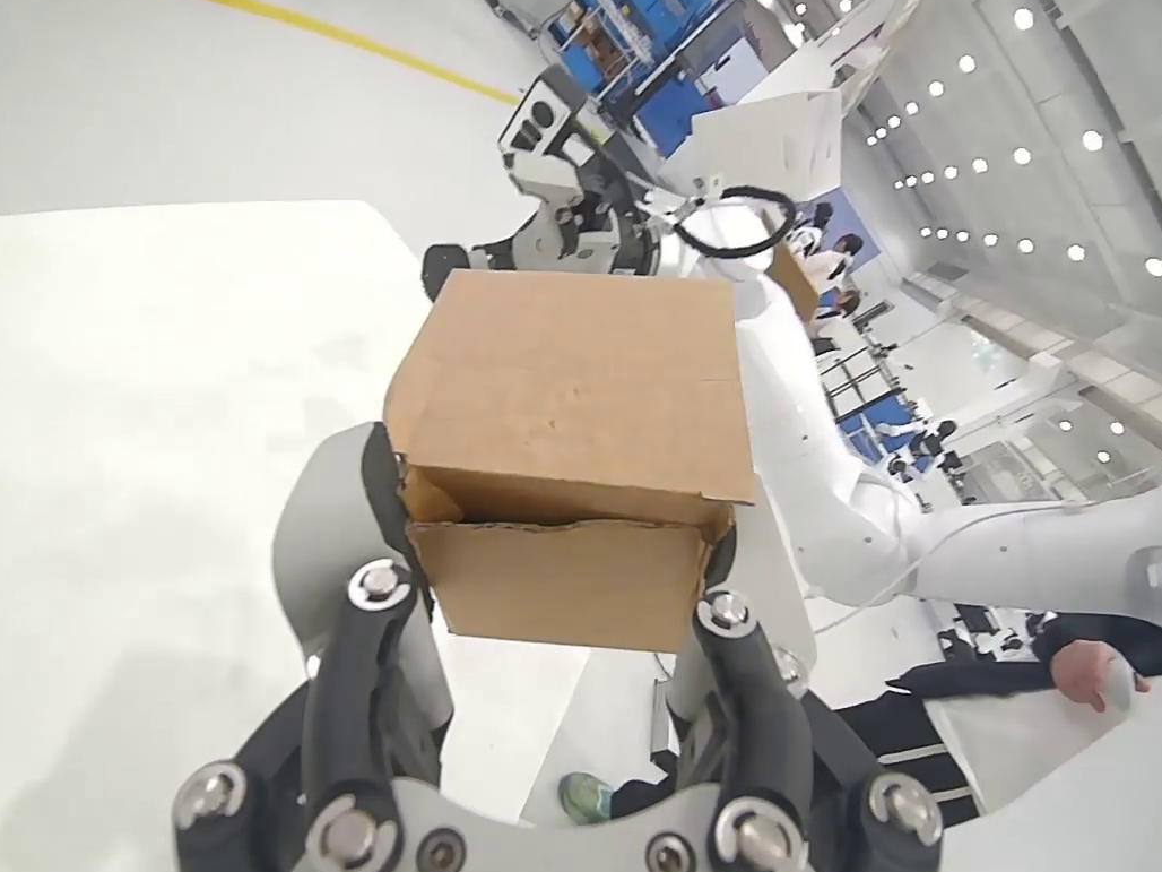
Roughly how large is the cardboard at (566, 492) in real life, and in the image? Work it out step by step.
Actual span ≈ 10.0 cm
Opposite edges: (559, 642), (578, 275)
Apparent span = √((578 - 559)² + (642 - 275)²) = 367 px
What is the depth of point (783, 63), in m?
6.49
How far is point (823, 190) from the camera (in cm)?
119.6
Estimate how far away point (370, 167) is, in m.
2.07
